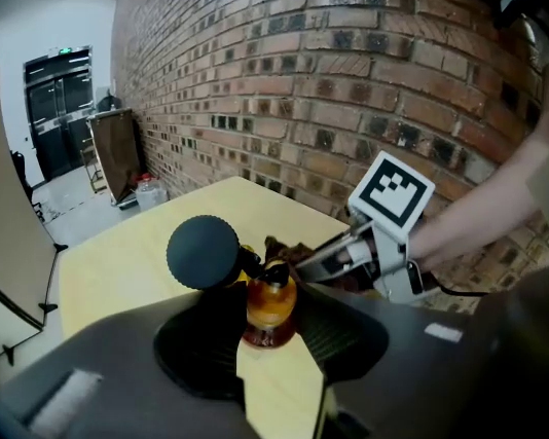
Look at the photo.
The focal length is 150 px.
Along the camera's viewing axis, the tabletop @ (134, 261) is 24 cm out.
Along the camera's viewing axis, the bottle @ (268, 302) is 9 cm out.
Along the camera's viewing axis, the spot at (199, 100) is 51 cm out.
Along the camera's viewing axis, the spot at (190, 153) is 73 cm out.
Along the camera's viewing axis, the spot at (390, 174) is 12 cm out.
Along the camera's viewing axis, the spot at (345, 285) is 17 cm out.
